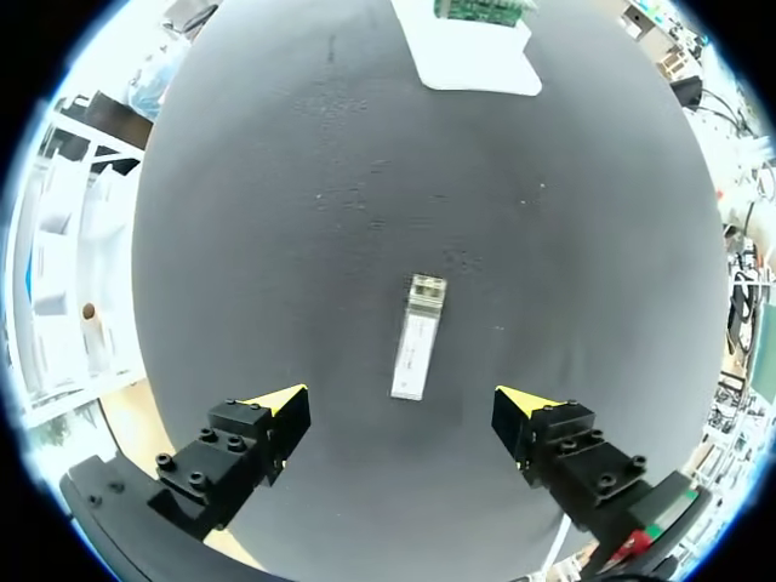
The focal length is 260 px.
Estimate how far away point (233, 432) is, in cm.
6.1
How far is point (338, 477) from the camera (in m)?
0.12
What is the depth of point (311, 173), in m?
0.12
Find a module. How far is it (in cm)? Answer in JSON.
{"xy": [417, 337], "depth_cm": 11.1}
